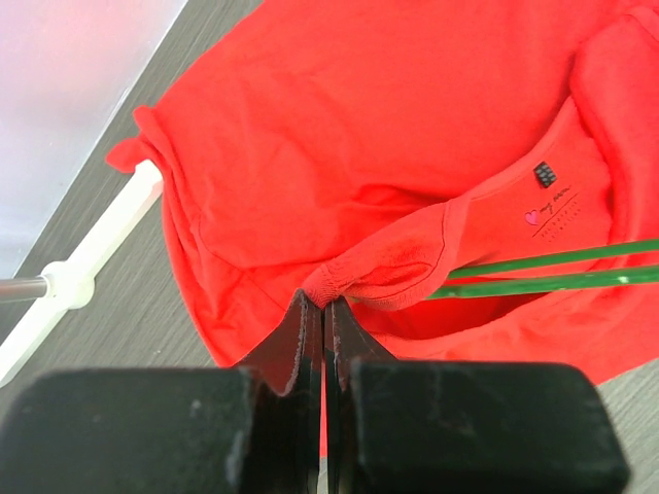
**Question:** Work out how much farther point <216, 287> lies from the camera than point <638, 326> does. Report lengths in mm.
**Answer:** I'd say 108 millimeters.

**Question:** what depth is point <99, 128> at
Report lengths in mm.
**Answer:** About 471 millimeters from the camera.

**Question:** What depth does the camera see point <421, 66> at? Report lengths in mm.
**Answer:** Approximately 362 millimeters.

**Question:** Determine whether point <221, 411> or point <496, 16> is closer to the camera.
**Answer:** Pretty sure it's point <221, 411>.

